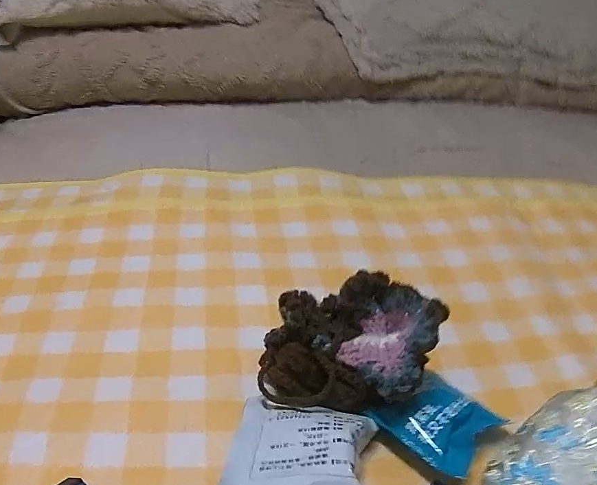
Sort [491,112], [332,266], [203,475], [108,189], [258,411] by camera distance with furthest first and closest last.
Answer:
1. [491,112]
2. [108,189]
3. [332,266]
4. [258,411]
5. [203,475]

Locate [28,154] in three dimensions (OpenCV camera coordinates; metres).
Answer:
(-0.301, -0.115, 0.525)

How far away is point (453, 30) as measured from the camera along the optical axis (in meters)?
0.72

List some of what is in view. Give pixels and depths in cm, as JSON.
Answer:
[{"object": "yellow checked cloth", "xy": [55, 303], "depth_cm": 30.2}, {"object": "white printed pouch", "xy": [302, 475], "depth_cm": 17.7}, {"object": "blue packet", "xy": [433, 426], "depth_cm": 22.5}]

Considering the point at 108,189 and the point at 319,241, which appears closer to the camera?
the point at 319,241

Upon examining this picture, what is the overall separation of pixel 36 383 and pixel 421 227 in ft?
1.01

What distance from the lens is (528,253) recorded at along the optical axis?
387mm

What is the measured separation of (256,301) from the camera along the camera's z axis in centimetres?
31.9

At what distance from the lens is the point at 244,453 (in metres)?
0.19

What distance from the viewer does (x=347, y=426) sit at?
8.09 inches

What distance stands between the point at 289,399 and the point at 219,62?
0.55 meters

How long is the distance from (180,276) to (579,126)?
2.174 feet

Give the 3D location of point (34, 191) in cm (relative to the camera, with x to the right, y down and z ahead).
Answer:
(-24.0, -5.8, 43.1)

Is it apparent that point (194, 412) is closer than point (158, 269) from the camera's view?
Yes

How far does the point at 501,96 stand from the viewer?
74.6cm

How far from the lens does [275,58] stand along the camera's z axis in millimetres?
676

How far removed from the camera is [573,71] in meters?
0.76

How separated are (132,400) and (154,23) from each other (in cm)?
61.3
